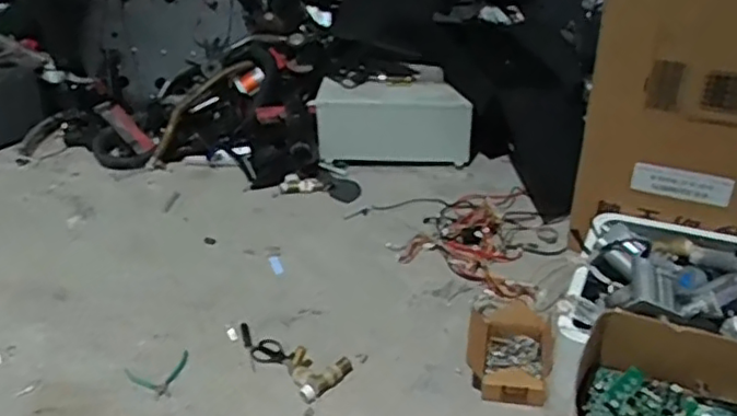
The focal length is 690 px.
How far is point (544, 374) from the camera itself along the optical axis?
123.4 cm

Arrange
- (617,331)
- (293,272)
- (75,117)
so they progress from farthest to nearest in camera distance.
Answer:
1. (75,117)
2. (293,272)
3. (617,331)

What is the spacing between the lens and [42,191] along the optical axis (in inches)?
74.45

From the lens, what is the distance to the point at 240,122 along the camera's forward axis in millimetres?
1987

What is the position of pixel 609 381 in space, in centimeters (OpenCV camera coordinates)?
(37.0, 26.6, 105.5)

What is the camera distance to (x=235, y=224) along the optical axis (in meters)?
1.710

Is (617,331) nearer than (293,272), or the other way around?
(617,331)

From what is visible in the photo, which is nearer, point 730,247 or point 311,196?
point 730,247

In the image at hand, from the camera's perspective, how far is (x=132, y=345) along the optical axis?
141.5 centimetres

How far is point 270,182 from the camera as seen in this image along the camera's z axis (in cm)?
183.8

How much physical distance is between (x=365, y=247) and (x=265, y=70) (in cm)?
67.3

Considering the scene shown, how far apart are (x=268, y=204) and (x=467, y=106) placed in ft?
1.848

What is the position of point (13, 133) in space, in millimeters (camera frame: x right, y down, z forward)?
(-1098, -232, 2117)

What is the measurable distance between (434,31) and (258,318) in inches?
35.02

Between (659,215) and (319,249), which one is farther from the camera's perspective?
(319,249)

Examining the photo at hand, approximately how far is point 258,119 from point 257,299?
0.655 m

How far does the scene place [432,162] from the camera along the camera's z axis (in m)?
1.836

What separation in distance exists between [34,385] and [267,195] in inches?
27.88

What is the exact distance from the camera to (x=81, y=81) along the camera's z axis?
2159 millimetres

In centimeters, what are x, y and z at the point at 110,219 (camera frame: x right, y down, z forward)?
(-66.8, 3.0, 177.6)

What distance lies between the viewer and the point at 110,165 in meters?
1.987

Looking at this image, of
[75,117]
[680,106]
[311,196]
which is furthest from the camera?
[75,117]

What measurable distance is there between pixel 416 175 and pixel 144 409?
898 mm
